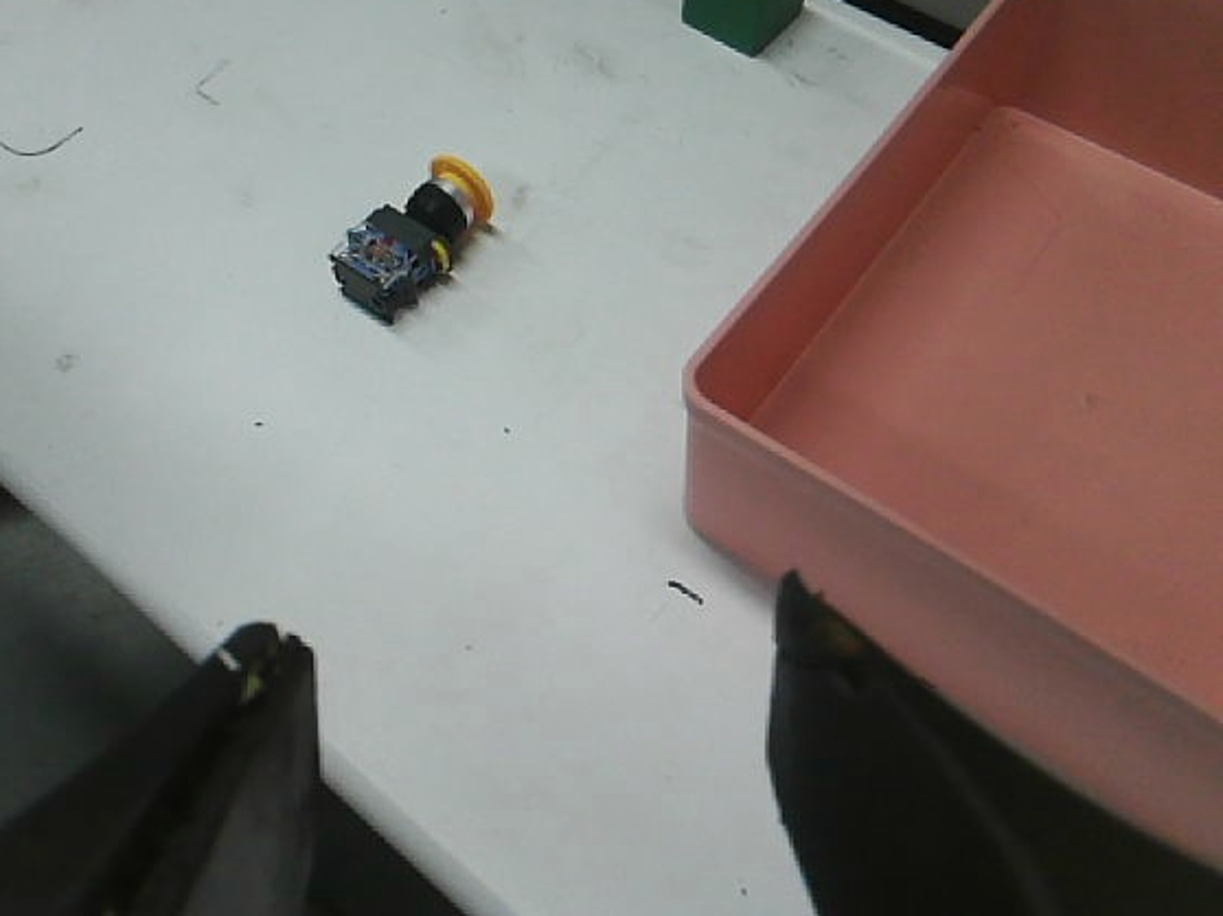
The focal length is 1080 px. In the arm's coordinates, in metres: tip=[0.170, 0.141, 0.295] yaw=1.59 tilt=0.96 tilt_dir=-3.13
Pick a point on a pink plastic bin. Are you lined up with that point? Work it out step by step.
Pink plastic bin: pixel (956, 408)
Spot straight below the gripper: below the image
Gap right in the image ≈ 0.178 m
Gap up in the image ≈ 0.213 m
Image right, in the arm's axes = (cos(yaw), sin(yaw)) = (cos(1.59), sin(1.59)) = (-0.019, 1.000)
Image up, in the arm's axes = (-sin(yaw), cos(yaw)) = (-1.000, -0.019)
Move = gap right × image right + gap up × image up = 0.178 × (-0.019, 1.000) + 0.213 × (-1.000, -0.019) = (-0.216, 0.174) m
New position = tip + move = (0.170, 0.141) + (-0.216, 0.174) = (-0.046, 0.315) m
Distance to move = √((-0.216)² + 0.174²) = 0.277 m
Lined up (within 0.02 m)? 0.277 ≥ 0.02, so no
